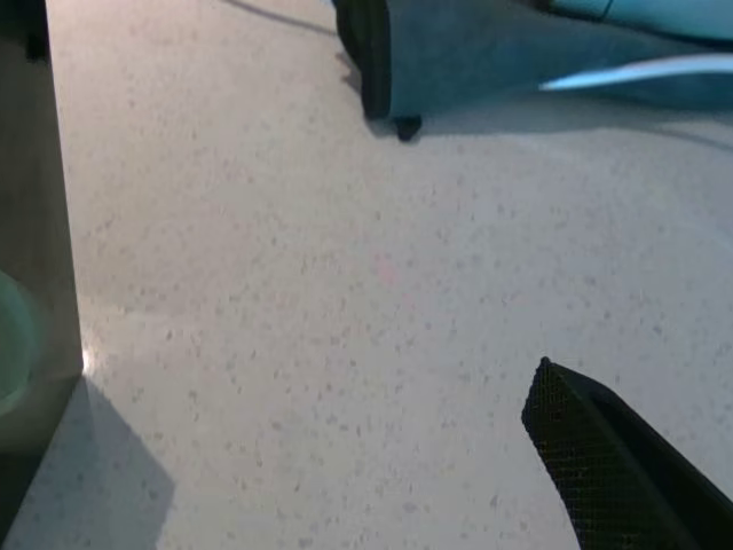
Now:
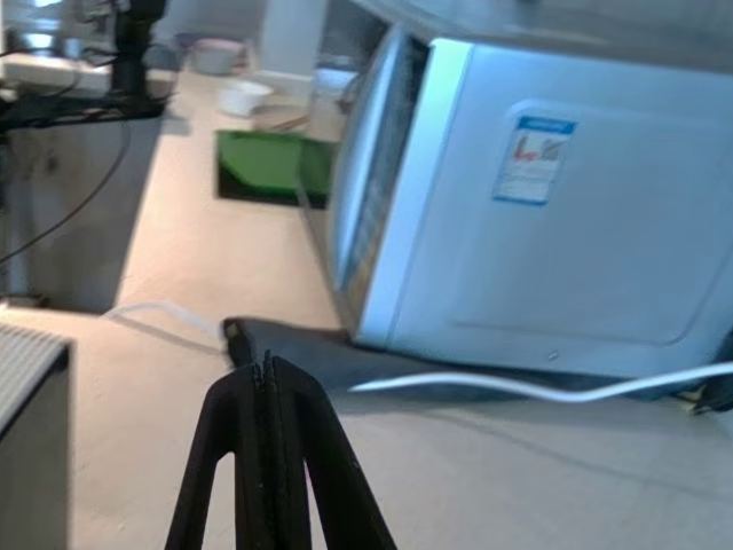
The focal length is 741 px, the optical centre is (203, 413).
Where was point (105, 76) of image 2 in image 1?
out of view
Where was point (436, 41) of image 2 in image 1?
out of view
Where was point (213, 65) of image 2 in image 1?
out of view
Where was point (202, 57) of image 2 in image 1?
out of view
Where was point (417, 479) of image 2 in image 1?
[652, 244]
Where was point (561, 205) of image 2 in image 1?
out of view
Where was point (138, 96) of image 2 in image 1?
out of view
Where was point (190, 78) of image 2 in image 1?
out of view
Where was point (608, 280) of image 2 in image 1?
out of view
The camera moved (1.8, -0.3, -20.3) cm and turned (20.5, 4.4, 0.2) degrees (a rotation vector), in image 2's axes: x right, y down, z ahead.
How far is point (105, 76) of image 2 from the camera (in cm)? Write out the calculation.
Match in image 1: out of view, so can't triangulate
Depth ≈ 148.3 cm
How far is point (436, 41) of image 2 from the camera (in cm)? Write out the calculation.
Match in image 1: out of view, so can't triangulate
Depth ≈ 53.2 cm
